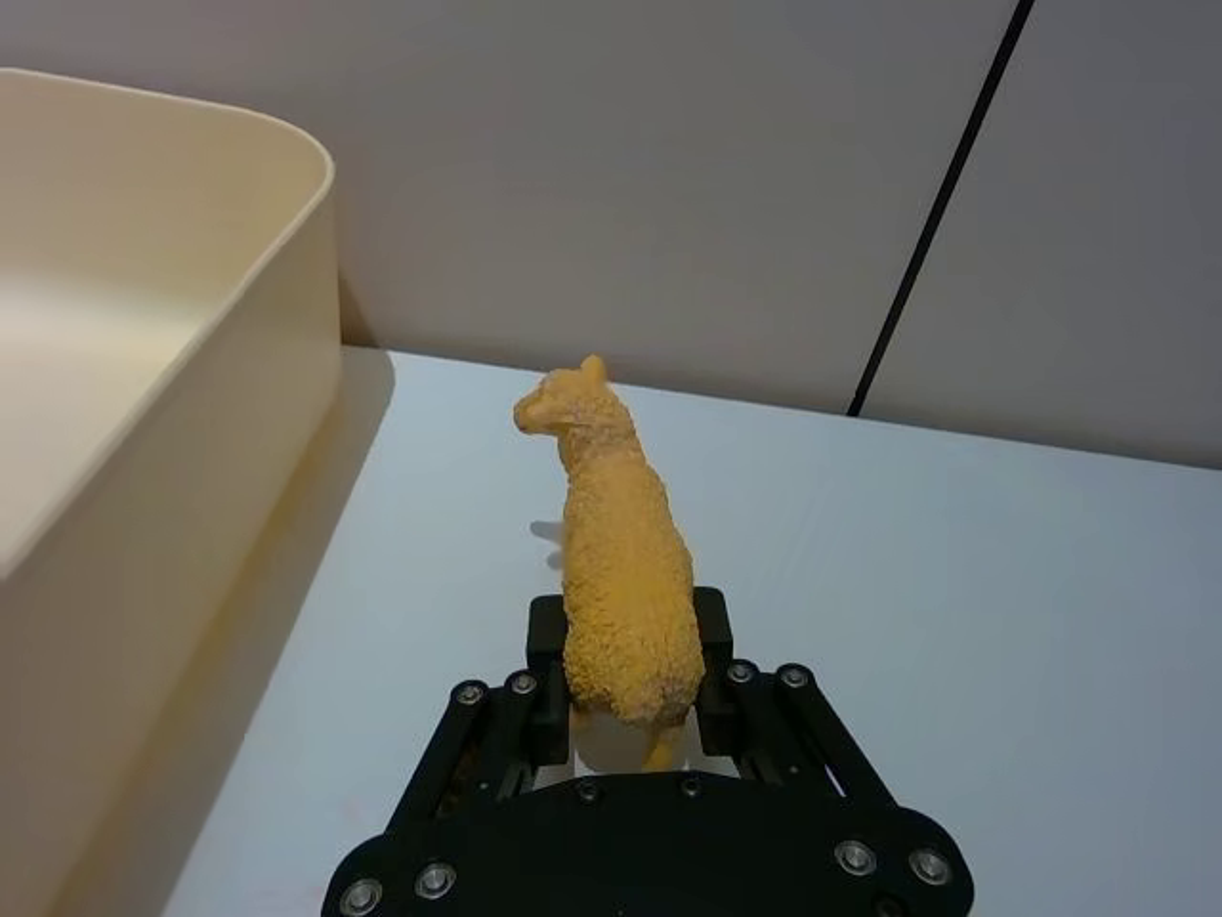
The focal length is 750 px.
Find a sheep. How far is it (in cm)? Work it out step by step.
Location: (621, 554)
Endpoints: (562, 575), (688, 552)
Size in the image = sqrt((688 - 562)^2 + (575 - 552)^2) = 128 px
Actual size ≈ 2.8 cm
Depth = focal length * actual size / size in the image = 750 * 2.8 / 128 = 16.4 cm
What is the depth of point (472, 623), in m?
0.20
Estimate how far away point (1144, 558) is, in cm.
25.2
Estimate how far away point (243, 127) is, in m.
0.23
